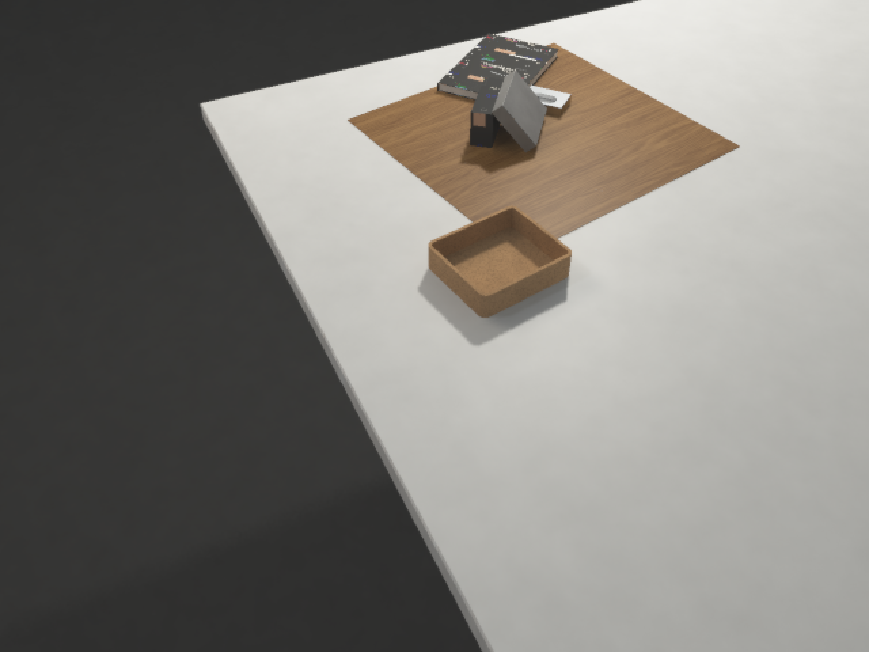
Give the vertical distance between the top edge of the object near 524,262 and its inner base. ~2.9 cm
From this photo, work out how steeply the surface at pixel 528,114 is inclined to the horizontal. ~48°
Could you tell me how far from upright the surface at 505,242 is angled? ~90°
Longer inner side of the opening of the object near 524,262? ~11.8 cm
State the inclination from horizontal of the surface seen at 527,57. ~0°
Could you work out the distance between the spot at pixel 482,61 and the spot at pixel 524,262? ~46.2 cm
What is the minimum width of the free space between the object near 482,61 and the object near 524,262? ~27.3 cm
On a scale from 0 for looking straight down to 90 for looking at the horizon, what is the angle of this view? ~45°
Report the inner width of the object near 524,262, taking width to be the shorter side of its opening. ~10.2 cm
